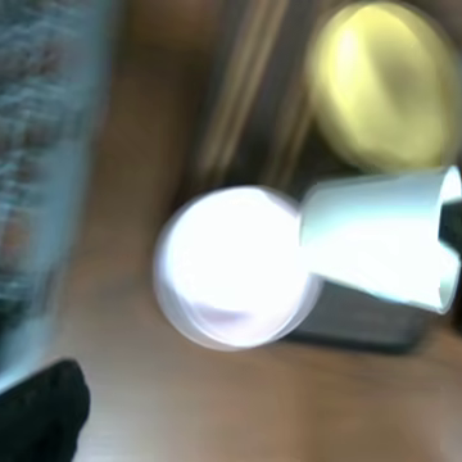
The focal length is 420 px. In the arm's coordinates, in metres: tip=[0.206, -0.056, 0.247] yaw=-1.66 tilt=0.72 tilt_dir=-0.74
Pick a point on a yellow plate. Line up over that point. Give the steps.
Yellow plate: pixel (383, 63)
Going straight down, the gripper lands at: (118, 302)
Offset right in the picture ≈ 0.252 m
Offset up in the picture ≈ 0.248 m
Picture right, in the arm's axes = (cos(yaw), sin(yaw)) = (cos(-1.66), sin(-1.66)) = (-0.089, -0.996)
Picture up, in the arm's axes = (-sin(yaw), cos(yaw)) = (0.996, -0.089)
Move = offset right × picture right + offset up × picture up = 0.252 × (-0.089, -0.996) + 0.248 × (0.996, -0.089) = (0.225, -0.273) m
Target = tip + move = (0.206, -0.056) + (0.225, -0.273) = (0.431, -0.329) m
Length of the move = √(0.225² + (-0.273)²) = 0.354 m
Already lined up (within 0.02 m)? 0.354 ≥ 0.02, so no
